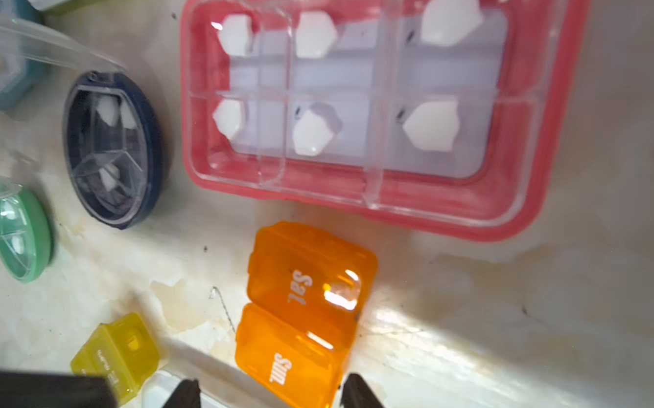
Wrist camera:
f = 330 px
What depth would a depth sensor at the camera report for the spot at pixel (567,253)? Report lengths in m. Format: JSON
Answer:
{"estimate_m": 0.101}
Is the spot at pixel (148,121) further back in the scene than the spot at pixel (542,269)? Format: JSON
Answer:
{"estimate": true}
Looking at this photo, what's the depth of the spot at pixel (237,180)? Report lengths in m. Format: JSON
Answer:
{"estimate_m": 0.122}
